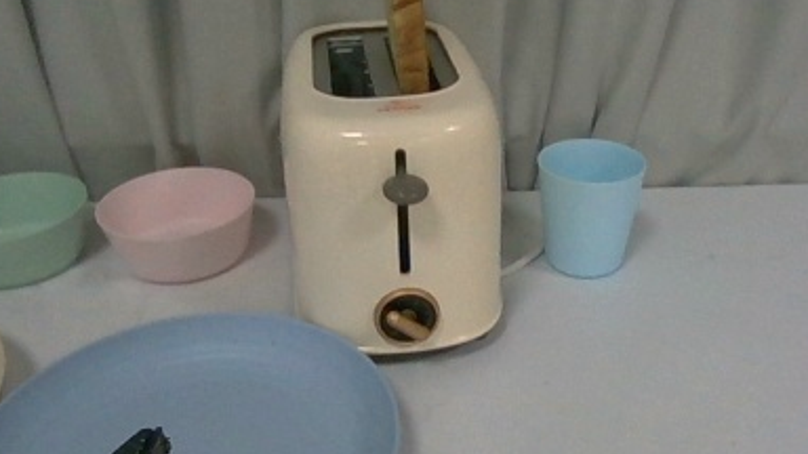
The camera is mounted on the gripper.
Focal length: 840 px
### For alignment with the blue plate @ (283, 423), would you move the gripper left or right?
left

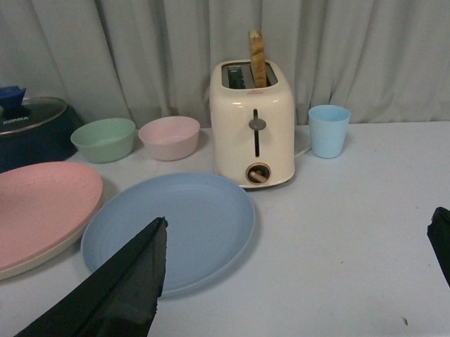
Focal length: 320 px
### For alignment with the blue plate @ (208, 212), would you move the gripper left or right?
left

